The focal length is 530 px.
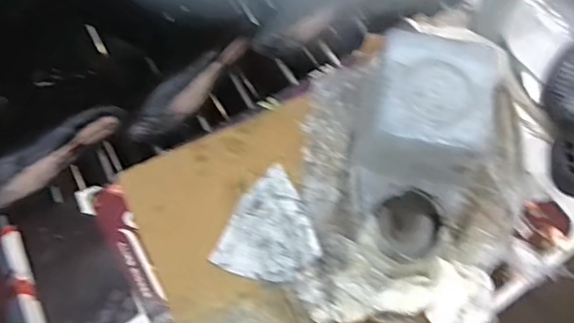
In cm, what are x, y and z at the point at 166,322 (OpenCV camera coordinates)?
(-11.2, 15.0, 50.0)

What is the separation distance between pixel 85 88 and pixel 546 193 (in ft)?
1.847

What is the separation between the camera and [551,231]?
54.3 cm

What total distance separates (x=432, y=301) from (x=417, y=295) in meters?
0.013

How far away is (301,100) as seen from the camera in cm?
59.1

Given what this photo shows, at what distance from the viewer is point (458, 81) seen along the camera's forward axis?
45.4 centimetres

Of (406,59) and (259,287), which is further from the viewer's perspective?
(259,287)

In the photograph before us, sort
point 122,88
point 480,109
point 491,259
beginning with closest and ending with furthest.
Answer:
point 480,109, point 491,259, point 122,88

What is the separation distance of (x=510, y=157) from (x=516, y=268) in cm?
11.2

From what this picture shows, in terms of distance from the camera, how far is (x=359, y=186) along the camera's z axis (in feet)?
1.693

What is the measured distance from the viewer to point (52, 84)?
0.645 metres

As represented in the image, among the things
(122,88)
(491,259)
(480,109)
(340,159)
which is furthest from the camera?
(122,88)

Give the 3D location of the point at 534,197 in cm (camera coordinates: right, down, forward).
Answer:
(26.8, 3.8, 57.0)

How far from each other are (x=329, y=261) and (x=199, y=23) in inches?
14.58

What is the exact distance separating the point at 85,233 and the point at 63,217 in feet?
0.111

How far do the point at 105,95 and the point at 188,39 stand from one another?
0.433 feet

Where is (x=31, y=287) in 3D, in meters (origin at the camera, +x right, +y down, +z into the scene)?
(-0.253, 0.124, 0.531)

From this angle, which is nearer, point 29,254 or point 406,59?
point 406,59

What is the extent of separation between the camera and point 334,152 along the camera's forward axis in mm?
558

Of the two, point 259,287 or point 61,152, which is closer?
point 259,287

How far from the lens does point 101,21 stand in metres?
0.635

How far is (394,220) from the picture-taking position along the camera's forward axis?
503 mm

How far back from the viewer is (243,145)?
0.583 meters
